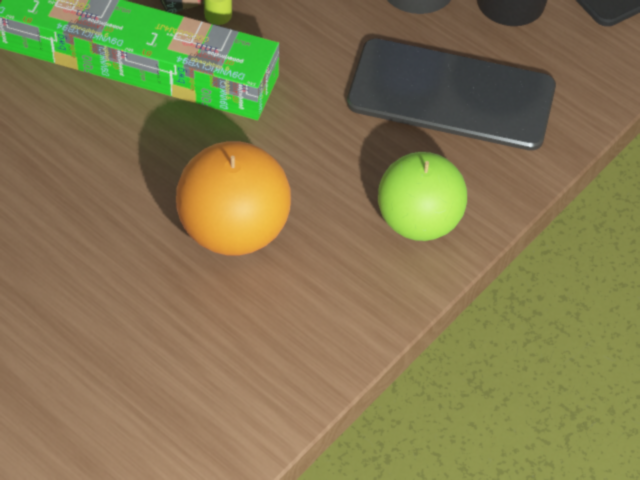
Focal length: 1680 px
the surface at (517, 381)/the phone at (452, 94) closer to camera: The phone at (452, 94).
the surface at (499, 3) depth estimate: 1.29 meters.
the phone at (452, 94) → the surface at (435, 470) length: 0.67 meters.
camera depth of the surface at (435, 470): 1.82 meters.
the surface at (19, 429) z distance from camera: 1.09 meters.
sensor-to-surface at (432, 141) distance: 1.24 meters.
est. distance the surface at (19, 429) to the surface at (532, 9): 0.51 meters.
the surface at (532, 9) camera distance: 1.29 meters.
